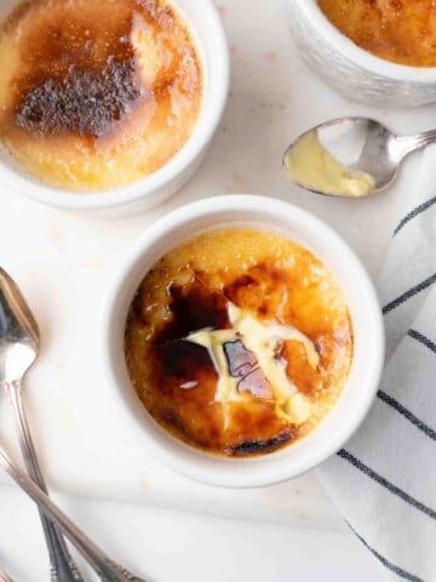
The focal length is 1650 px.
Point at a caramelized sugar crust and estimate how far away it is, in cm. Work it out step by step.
Pixel: (205, 304)
Edge pixels: (154, 416), (314, 258)
Size in the image = √((314 − 154)² + (416 − 258)²) = 225 px
Physical size ≈ 7.1 cm
Depth = focal length × physical size ÷ size in the image = 1650 × 7.1 ÷ 225 = 52.1 cm
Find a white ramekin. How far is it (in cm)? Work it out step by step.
Pixel: (361, 329)
Edge pixels: (218, 198), (274, 481)
Size in the image = √((274 − 218)² + (481 − 198)²) = 288 px
Physical size ≈ 8.8 cm
Depth = focal length × physical size ÷ size in the image = 1650 × 8.8 ÷ 288 = 50.4 cm
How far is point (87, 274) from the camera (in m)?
0.55
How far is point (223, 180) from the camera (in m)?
0.55
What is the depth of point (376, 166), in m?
0.54
